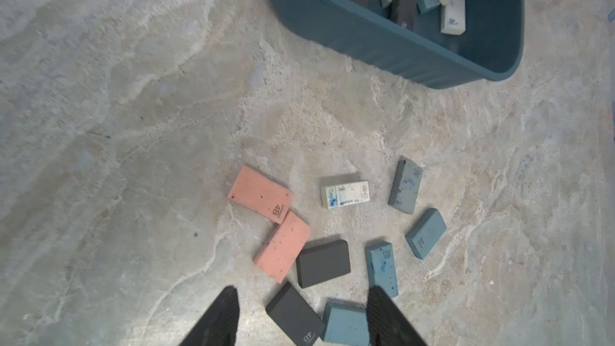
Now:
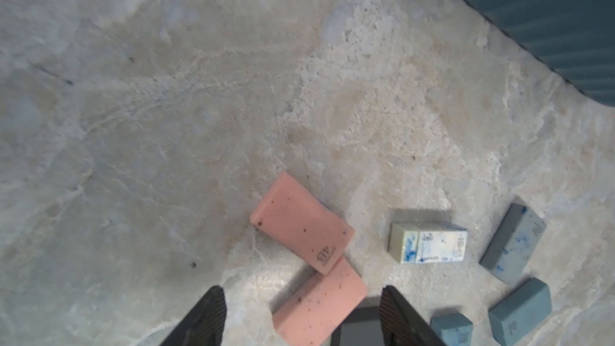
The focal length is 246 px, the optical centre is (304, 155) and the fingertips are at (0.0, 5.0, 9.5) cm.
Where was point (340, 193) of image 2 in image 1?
[282, 173]
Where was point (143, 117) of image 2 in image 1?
[152, 148]
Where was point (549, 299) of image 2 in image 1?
[442, 218]
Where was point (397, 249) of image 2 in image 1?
[325, 201]
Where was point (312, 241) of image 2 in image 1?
[267, 203]
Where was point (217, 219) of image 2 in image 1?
[206, 203]
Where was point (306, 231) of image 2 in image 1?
[262, 197]
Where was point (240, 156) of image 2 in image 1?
[214, 161]
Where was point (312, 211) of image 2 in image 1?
[263, 184]
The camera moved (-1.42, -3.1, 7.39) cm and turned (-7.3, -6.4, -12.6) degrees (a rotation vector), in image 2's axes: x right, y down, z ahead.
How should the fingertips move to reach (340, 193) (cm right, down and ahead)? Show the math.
Match in image 1: (282, 173)
Lens distortion: small
With the camera's turn undone = (282, 173) rotated by (7.3, 6.4, 12.6) degrees = (309, 140)
Parallax in y = 140 − 193 = -53 px
Pixels from centre = 140 − 155 = -15 px
Depth = (focal length × move down − pixels from centre × move ahead) ÷ parallax = (246 × (-3.1) − (-15) × 7.39) ÷ (-53) = (-762.6 − (-110.85)) ÷ (-53) = -651.75 ÷ (-53) = 12.3 cm
Right of the camera = (x − centre x) × depth ÷ focal length = (340 − 304) × 12.3 ÷ 246 = 1.8 cm
Down from the camera = (y − centre y) × depth ÷ focal length = (193 − 155) × 12.3 ÷ 246 = 1.9 cm
From the fingertips = (right, down, depth) − fingertips = (1.8, 1.9, 12.3) − (0.0, 5.0, 9.5) = (1.8, -3.1, 2.8) cm
Would closing now pinch that exact spot? no
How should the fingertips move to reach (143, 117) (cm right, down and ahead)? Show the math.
Match in image 1: (152, 148)
Lens distortion: small
With the camera's turn undone = (152, 148) rotated by (7.3, 6.4, 12.6) degrees = (193, 89)
Parallax in x = 193 − 143 = 50 px
Pixels from centre = 193 − 304 = -111 px
Depth = (focal length × move right − pixels from centre × move ahead) ÷ parallax = (246 × (-1.42) − (-111) × 7.39) ÷ 50 = (-349.32 − (-820.29)) ÷ 50 = 470.97 ÷ 50 = 9.4 cm
Right of the camera = (x − centre x) × depth ÷ focal length = (143 − 304) × 9.4 ÷ 246 = -6.2 cm
Down from the camera = (y − centre y) × depth ÷ focal length = (117 − 155) × 9.4 ÷ 246 = -1.5 cm
From the fingertips = (right, down, depth) − fingertips = (-6.2, -1.5, 9.4) − (0.0, 5.0, 9.5) = (-6.2, -6.5, -0.1) cm
Would closing now pinch that exact spot? no
